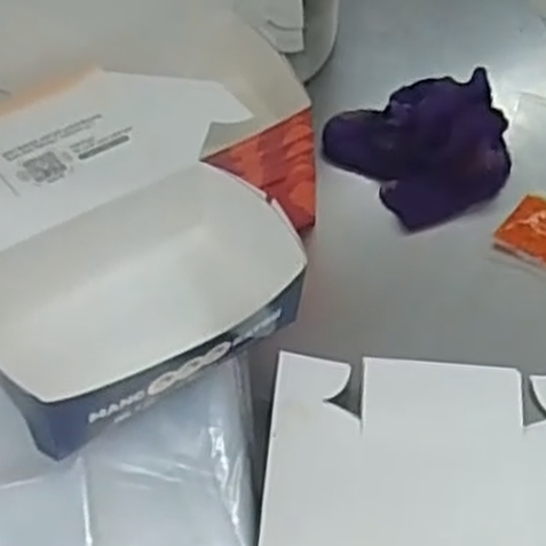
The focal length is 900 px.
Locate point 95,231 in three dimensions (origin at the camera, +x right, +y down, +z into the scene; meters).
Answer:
(-0.110, -0.026, 0.574)

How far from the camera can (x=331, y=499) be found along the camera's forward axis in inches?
21.47

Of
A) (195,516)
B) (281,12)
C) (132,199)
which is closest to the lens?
(195,516)

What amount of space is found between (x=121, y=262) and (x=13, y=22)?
0.549ft

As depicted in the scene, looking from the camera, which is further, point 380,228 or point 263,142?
point 380,228

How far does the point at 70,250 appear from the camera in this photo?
22.23 inches

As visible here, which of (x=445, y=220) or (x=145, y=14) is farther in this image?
(x=445, y=220)

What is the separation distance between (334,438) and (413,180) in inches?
9.38

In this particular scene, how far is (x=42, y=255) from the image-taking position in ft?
1.821

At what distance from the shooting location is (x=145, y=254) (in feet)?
1.942

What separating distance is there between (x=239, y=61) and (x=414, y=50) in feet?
0.723

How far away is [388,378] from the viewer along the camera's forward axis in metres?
0.603

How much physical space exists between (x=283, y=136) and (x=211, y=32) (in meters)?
0.112

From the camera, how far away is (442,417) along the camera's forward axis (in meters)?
0.588

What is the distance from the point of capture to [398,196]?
0.715m

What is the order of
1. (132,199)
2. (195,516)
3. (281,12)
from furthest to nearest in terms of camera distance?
(281,12) → (132,199) → (195,516)

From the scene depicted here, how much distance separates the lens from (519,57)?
829 mm

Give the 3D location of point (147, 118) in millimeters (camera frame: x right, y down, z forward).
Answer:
(-84, -104, 619)

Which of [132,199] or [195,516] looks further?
[132,199]

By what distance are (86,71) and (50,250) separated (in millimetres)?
158

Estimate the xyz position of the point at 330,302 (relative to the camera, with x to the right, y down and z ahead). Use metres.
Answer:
(0.042, 0.022, 0.653)

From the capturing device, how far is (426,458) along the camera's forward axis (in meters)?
0.569

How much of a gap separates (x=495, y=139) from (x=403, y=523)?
0.326m
